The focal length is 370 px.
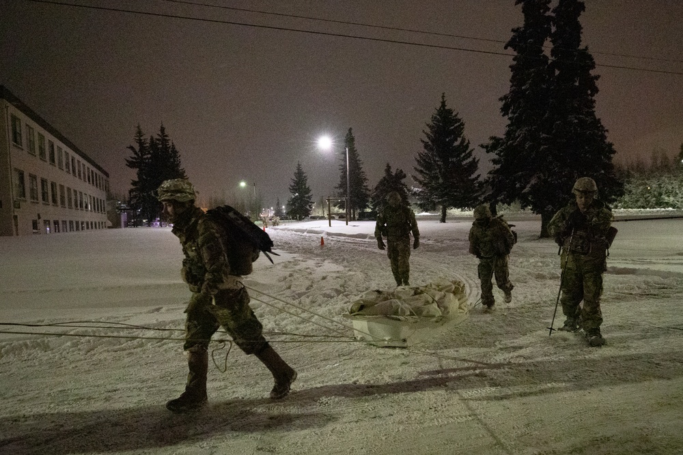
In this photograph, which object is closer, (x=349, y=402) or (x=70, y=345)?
(x=349, y=402)

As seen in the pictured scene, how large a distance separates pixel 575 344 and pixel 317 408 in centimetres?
343

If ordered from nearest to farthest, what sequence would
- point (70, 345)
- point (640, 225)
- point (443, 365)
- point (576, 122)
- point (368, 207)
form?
point (443, 365) < point (70, 345) < point (576, 122) < point (640, 225) < point (368, 207)

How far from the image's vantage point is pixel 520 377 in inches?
147

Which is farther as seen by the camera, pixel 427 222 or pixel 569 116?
pixel 427 222

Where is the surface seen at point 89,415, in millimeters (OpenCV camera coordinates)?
(-2200, 1637, 3209)

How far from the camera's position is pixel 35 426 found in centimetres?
305

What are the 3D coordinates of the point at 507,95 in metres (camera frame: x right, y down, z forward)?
(9.38, -7.43, 20.77)

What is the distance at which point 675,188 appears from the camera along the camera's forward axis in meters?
54.1

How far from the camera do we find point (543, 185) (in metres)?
19.2

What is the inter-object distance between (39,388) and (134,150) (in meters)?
77.2

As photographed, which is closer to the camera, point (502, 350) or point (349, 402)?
point (349, 402)

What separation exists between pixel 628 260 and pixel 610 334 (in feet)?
28.2

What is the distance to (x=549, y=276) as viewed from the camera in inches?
372

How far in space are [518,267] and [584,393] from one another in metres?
8.22

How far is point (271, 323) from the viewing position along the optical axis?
5.89m

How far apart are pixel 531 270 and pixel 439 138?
34937 millimetres

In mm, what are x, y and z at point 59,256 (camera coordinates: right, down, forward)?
(-8006, 833, 10438)

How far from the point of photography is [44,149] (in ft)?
101

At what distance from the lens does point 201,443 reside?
110 inches

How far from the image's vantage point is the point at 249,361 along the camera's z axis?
14.3 ft

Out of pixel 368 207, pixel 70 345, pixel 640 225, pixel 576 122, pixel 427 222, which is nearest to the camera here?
pixel 70 345

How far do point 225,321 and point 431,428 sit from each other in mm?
1917
